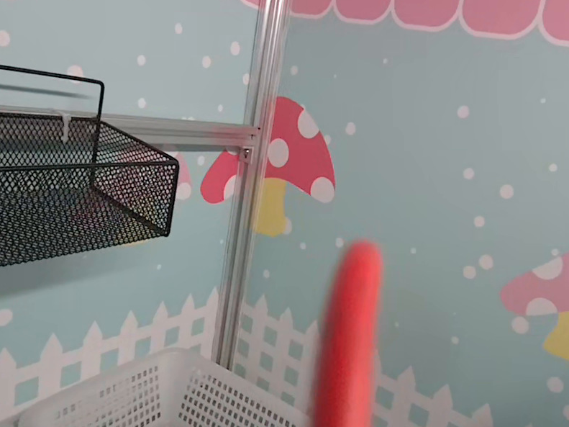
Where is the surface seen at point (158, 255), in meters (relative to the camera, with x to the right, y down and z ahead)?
(-0.195, 0.062, 0.782)

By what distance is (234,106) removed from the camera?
0.832 metres

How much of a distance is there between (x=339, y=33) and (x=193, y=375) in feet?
1.803

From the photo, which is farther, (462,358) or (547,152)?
(462,358)

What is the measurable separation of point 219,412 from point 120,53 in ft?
1.607

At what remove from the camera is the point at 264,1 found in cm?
81.1

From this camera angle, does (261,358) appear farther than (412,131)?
Yes

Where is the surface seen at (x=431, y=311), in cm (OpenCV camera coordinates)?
(22.3, 13.8, 70.8)

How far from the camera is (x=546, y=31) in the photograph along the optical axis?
58.9 cm

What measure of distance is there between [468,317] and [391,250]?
0.477ft

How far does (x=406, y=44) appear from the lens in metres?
0.699

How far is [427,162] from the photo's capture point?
0.694 metres

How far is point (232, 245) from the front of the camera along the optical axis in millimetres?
900

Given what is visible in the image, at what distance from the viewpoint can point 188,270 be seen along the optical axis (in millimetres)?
844

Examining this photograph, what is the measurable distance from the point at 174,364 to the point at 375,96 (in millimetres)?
499

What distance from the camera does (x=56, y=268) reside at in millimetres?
651

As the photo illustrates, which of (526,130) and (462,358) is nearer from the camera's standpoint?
(526,130)

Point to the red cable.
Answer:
[349, 364]
